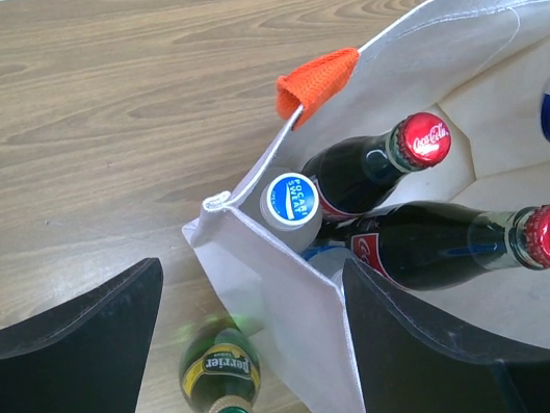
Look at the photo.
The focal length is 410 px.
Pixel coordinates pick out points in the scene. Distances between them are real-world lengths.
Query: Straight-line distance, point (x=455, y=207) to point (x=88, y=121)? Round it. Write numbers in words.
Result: Thirty-five centimetres
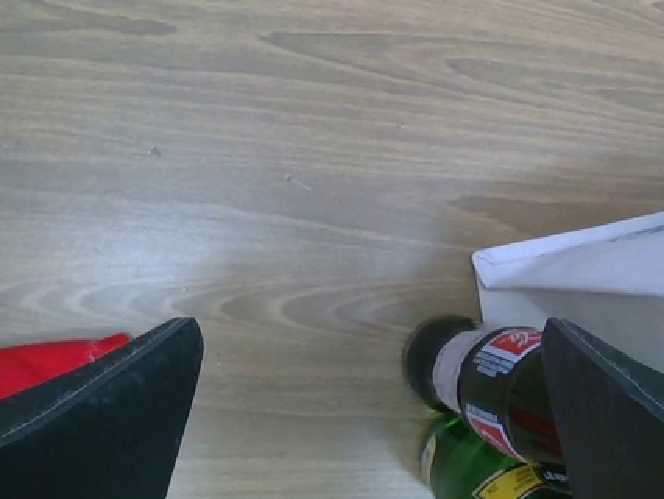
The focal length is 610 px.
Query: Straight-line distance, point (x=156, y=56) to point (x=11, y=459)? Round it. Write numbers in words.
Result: Thirty-three centimetres
